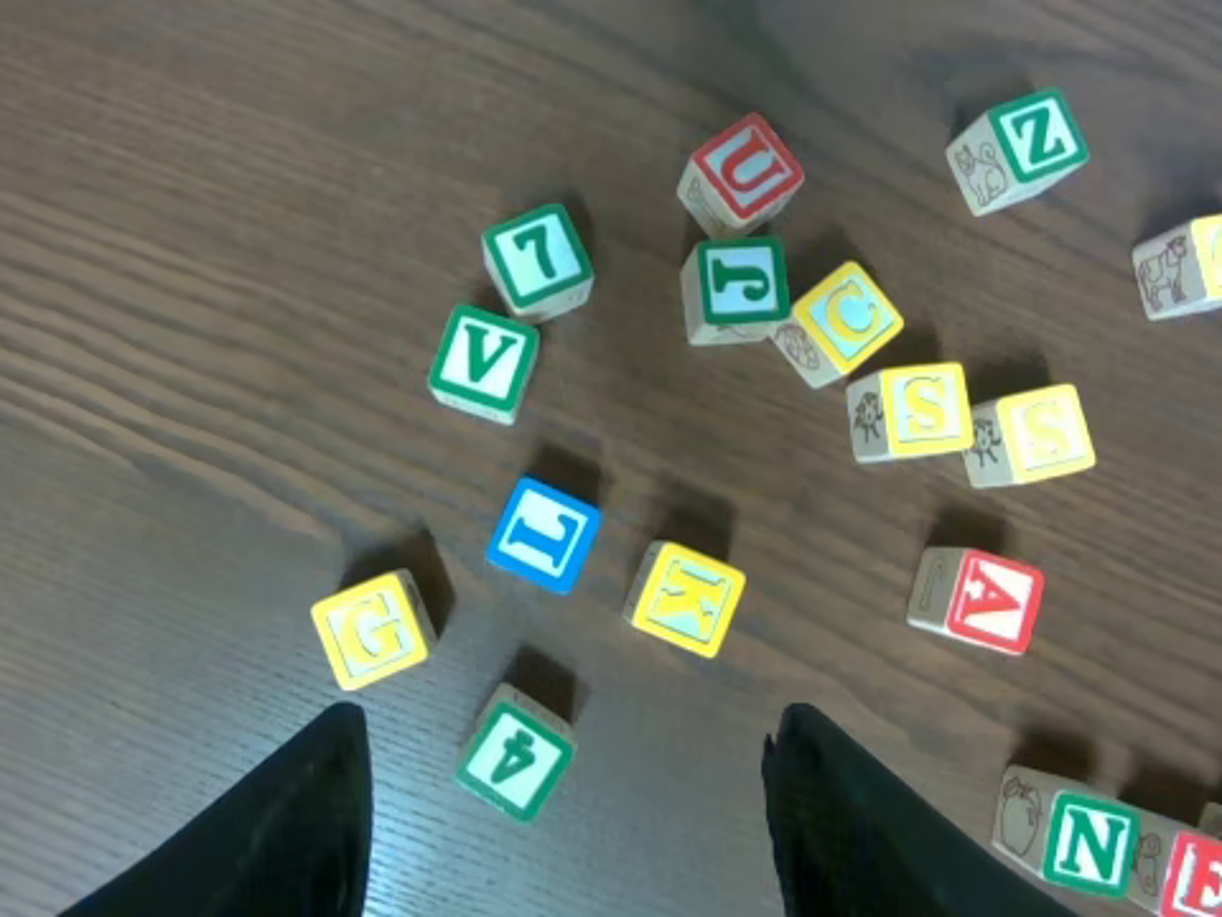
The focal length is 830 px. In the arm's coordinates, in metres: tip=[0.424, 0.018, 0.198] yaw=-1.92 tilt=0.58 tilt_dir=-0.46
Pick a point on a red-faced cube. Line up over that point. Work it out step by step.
Red-faced cube: at (1210, 880)
Where the gripper would land: (520, 619)
Error right in the image: about 0.228 m
Error up in the image: about -0.083 m
Image right, in the arm's axes = (cos(yaw), sin(yaw)) = (cos(-1.92), sin(-1.92)) = (-0.342, -0.940)
Image up, in the arm's axes = (-sin(yaw), cos(yaw)) = (0.940, -0.342)
Move = error right * image right + error up * image up = 0.228 * (-0.342, -0.940) + (-0.083) * (0.940, -0.342) = (-0.156, -0.186) m
Goal = tip + move = (0.424, 0.018) + (-0.156, -0.186) = (0.268, -0.168) m
Length of the move = sqrt((-0.156)^2 + (-0.186)^2) = 0.243 m
Lined up before moving (within 0.02 m)? 0.243 >= 0.02, so no
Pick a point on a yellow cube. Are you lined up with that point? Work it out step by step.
Yellow cube: at (372, 625)
Where the gripper would land: (520, 619)
Error right in the image: about -0.048 m
Error up in the image: about 0.000 m
Image right, in the arm's axes = (cos(yaw), sin(yaw)) = (cos(-1.92), sin(-1.92)) = (-0.342, -0.940)
Image up, in the arm's axes = (-sin(yaw), cos(yaw)) = (0.940, -0.342)
Move = error right * image right + error up * image up = -0.048 * (-0.342, -0.940) + 0.000 * (0.940, -0.342) = (0.016, 0.045) m
Goal = tip + move = (0.424, 0.018) + (0.016, 0.045) = (0.440, 0.063) m
Length of the move = sqrt(0.016^2 + 0.045^2) = 0.048 m
Lined up (within 0.02 m)? 0.048 >= 0.02, so no
